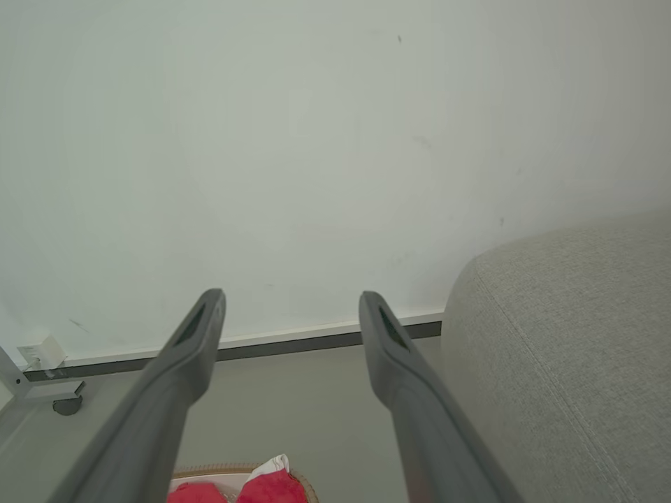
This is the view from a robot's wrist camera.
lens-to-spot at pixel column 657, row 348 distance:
257 mm
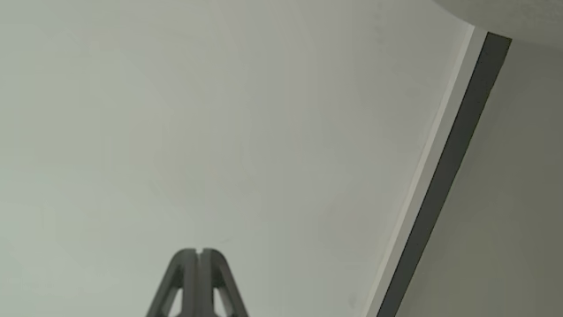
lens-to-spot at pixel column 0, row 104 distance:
573 mm
